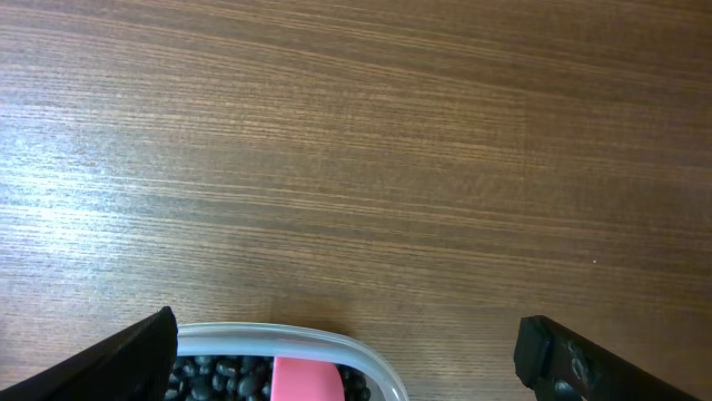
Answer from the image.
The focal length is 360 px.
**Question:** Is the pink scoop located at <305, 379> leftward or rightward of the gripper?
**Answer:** Left

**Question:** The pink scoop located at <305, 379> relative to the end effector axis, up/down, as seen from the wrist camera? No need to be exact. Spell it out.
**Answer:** Eight centimetres down

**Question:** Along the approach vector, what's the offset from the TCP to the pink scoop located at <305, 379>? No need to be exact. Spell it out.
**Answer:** Five centimetres

